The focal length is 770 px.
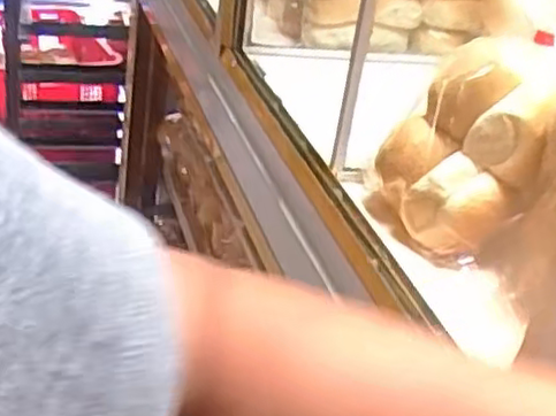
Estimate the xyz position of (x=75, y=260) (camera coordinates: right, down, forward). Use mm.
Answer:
(-59, 15, 225)

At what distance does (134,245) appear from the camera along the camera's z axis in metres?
0.261

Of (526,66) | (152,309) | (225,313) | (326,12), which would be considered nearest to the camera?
(152,309)

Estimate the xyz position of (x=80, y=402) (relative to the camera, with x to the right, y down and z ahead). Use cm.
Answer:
(-5.7, 5.6, 22.4)

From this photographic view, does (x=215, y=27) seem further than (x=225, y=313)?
Yes

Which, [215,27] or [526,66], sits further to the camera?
[215,27]

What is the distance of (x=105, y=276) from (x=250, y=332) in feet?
0.227

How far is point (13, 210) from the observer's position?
0.654ft

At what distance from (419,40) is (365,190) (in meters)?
0.384

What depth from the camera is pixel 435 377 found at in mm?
250

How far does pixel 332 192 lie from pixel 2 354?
1.349 ft

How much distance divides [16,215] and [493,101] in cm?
38.8

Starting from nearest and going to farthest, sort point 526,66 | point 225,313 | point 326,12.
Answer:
point 225,313 < point 526,66 < point 326,12

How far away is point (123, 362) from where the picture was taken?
0.775ft

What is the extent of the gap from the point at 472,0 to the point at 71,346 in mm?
779

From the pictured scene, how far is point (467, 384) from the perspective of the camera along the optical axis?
243 mm

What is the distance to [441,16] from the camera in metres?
0.909

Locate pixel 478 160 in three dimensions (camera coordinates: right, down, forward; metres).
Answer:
(0.133, -0.032, 0.518)

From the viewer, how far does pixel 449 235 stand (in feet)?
1.719

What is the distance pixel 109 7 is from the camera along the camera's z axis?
2146 millimetres

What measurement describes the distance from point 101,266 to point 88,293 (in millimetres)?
12

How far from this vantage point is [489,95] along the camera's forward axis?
0.517 m
